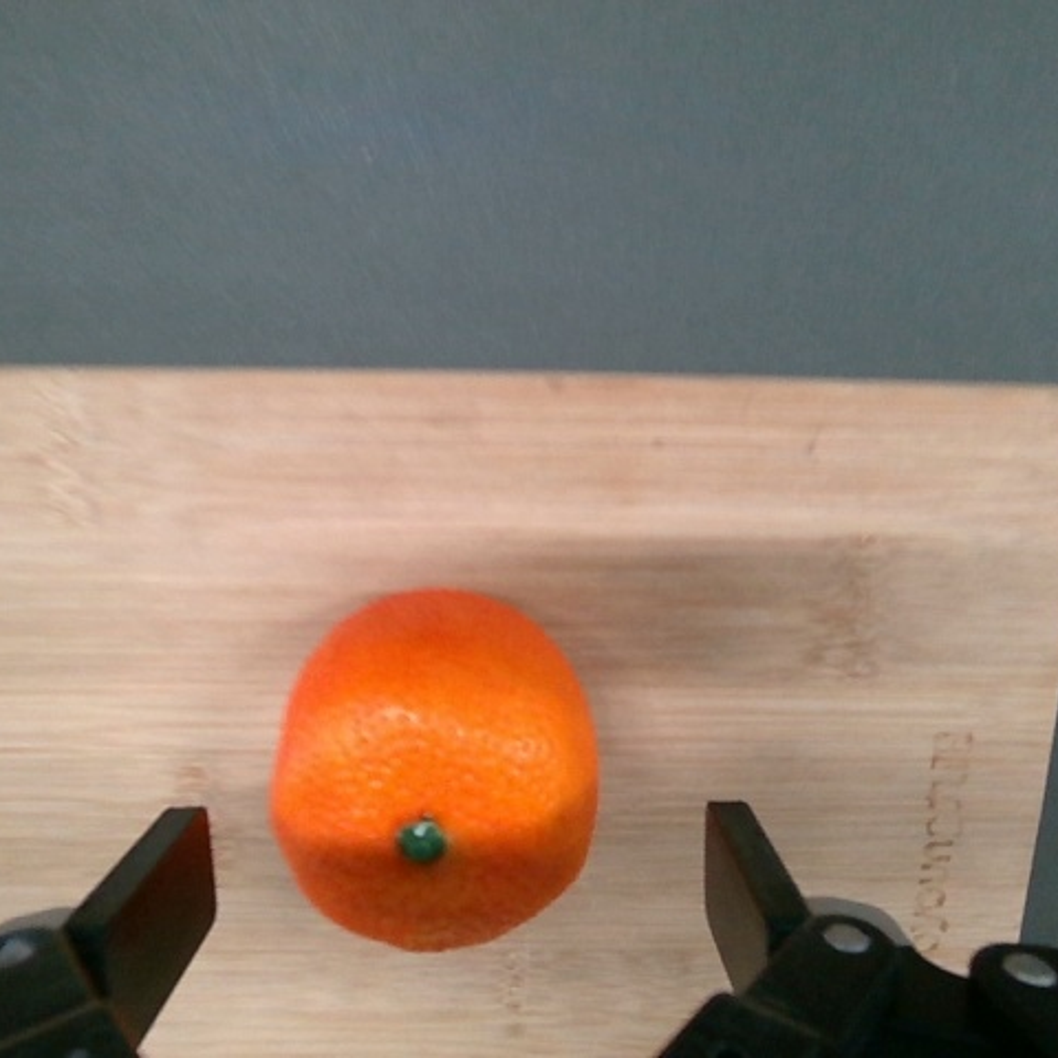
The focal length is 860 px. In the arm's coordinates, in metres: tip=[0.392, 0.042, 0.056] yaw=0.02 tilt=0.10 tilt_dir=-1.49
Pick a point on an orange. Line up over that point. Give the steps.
Orange: pixel (433, 792)
Where the gripper would land: (462, 861)
Error right in the picture ≈ -0.004 m
Error up in the picture ≈ 0.020 m
Picture right, in the arm's axes = (cos(yaw), sin(yaw)) = (cos(0.02), sin(0.02)) = (1.000, 0.020)
Picture up, in the arm's axes = (-sin(yaw), cos(yaw)) = (-0.020, 1.000)
Move = error right × picture right + error up × picture up = -0.004 × (1.000, 0.020) + 0.020 × (-0.020, 1.000) = (-0.004, 0.020) m
Target = tip + move = (0.392, 0.042) + (-0.004, 0.020) = (0.388, 0.062) m
Length of the move = √((-0.004)² + 0.020²) = 0.02040 m
Already lined up (within 0.02 m)? 0.02040 ≥ 0.02, so no
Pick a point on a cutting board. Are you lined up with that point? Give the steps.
Cutting board: pixel (76, 574)
Where the gripper would land: (462, 861)
Error right in the picture ≈ -0.092 m
Error up in the picture ≈ 0.048 m
Picture right, in the arm's axes = (cos(yaw), sin(yaw)) = (cos(0.02), sin(0.02)) = (1.000, 0.020)
Picture up, in the arm's axes = (-sin(yaw), cos(yaw)) = (-0.020, 1.000)
Move = error right × picture right + error up × picture up = -0.092 × (1.000, 0.020) + 0.048 × (-0.020, 1.000) = (-0.093, 0.046) m
Target = tip + move = (0.392, 0.042) + (-0.093, 0.046) = (0.299, 0.088) m
Length of the move = √((-0.093)² + 0.046²) = 0.104 m
Lined up (within 0.02 m)? 0.104 ≥ 0.02, so no
